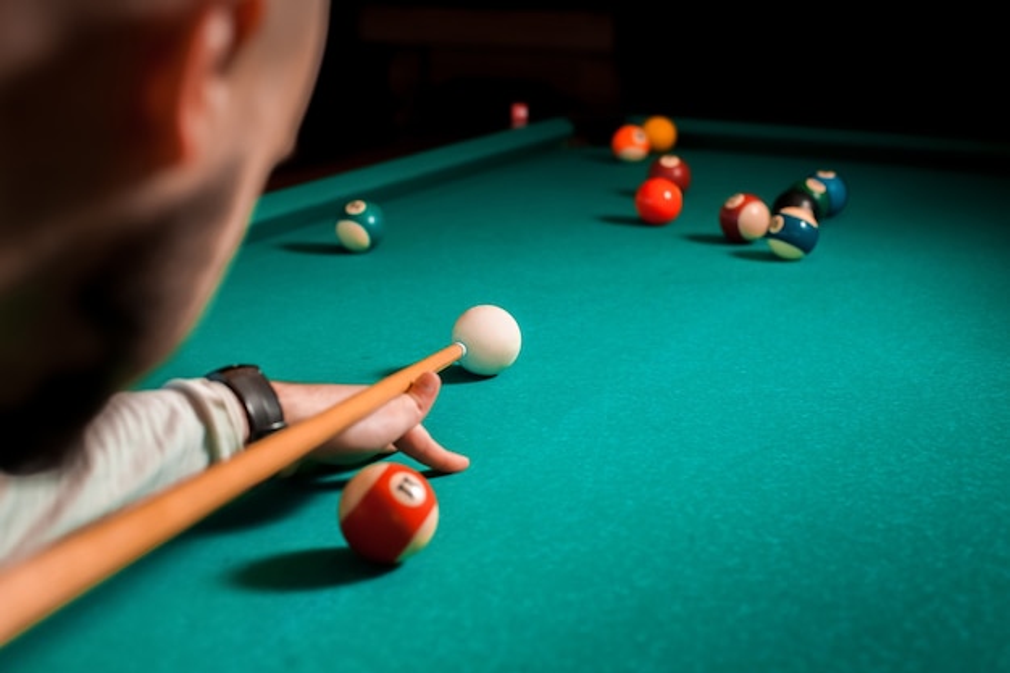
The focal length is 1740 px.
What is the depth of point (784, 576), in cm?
102.3
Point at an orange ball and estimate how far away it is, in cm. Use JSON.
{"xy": [388, 512], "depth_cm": 101.4}
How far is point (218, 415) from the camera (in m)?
1.113
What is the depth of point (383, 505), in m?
1.018
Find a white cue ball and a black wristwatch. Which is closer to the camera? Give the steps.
White cue ball: at (488, 339), depth ≈ 131.3 cm
Black wristwatch: at (254, 397), depth ≈ 113.6 cm
Compare the depths: 113.6 < 131.3
Answer: black wristwatch
